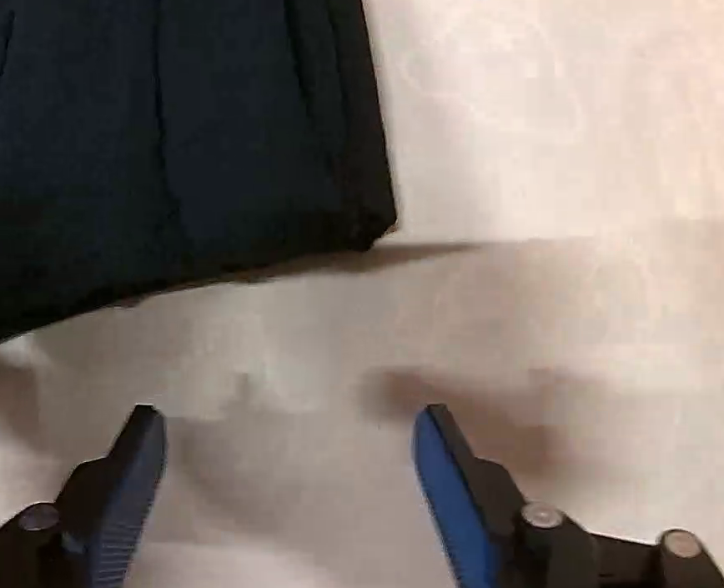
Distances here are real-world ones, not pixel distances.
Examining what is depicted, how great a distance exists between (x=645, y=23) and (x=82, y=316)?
271mm

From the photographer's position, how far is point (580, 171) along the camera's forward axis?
0.557 feet

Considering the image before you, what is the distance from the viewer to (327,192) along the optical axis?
128 millimetres

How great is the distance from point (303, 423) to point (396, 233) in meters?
0.076

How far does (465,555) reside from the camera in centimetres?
8.1

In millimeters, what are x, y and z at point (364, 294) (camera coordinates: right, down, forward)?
(1, 0, 183)

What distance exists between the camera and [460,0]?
7.02 inches

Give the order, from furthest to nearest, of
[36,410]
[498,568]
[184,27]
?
[36,410]
[184,27]
[498,568]

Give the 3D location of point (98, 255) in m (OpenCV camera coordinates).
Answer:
(-0.080, -0.012, 0.142)

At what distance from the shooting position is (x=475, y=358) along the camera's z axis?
0.175m

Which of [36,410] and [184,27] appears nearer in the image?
[184,27]

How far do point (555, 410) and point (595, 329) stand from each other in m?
0.031

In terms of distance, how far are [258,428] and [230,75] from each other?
12.5cm

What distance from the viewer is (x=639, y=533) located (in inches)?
6.34

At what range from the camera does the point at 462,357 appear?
176mm

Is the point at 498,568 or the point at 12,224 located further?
the point at 12,224

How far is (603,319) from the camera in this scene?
167mm

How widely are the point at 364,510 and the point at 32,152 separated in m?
0.173

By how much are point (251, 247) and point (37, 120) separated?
9.3 cm

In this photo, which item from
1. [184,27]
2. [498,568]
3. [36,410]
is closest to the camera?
[498,568]

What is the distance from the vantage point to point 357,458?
180mm

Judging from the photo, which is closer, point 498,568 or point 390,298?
point 498,568

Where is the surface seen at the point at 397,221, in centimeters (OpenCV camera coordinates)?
(1.3, -2.5, 18.1)
